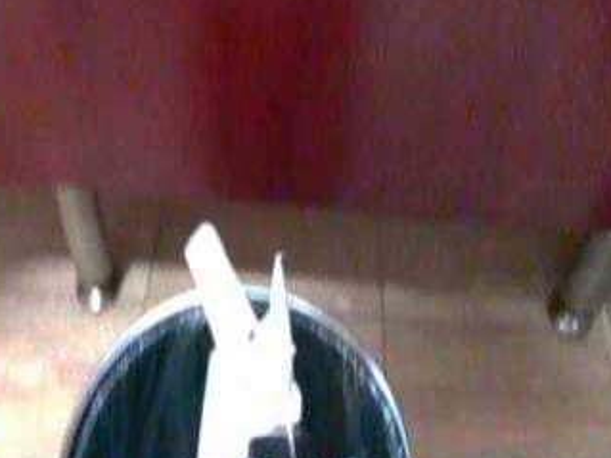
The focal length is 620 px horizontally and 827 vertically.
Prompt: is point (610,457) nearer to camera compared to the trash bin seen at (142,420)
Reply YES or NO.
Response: NO.

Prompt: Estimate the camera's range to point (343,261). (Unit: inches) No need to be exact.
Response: 32 inches.

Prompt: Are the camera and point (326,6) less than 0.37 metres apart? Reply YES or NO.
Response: NO.

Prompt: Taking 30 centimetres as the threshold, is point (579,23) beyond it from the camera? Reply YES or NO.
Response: YES.

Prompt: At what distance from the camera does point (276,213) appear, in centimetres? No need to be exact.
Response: 86 centimetres.

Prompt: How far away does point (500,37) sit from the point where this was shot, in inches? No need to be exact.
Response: 20 inches.

